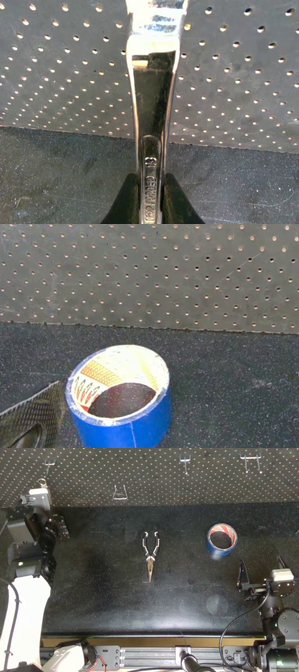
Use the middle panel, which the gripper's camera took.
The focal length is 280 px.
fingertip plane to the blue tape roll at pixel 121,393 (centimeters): 13.5
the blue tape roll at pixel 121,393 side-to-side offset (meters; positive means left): +0.076
